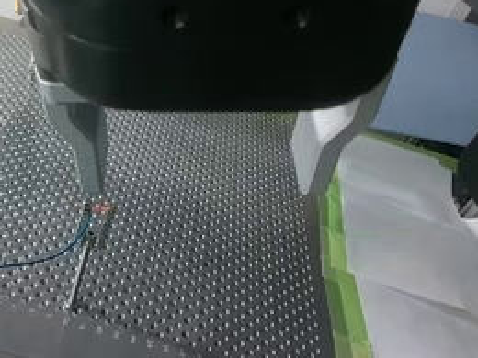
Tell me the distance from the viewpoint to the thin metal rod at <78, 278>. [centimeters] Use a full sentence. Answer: Along the camera's viewing axis, the thin metal rod at <78, 278> is 62.9 centimetres out.
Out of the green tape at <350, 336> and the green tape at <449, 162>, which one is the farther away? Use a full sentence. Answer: Of the green tape at <350, 336> and the green tape at <449, 162>, the more distant from the viewpoint is the green tape at <449, 162>.
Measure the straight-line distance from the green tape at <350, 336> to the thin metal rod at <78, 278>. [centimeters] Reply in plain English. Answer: Straight-line distance, the green tape at <350, 336> to the thin metal rod at <78, 278>: 37.0 centimetres.
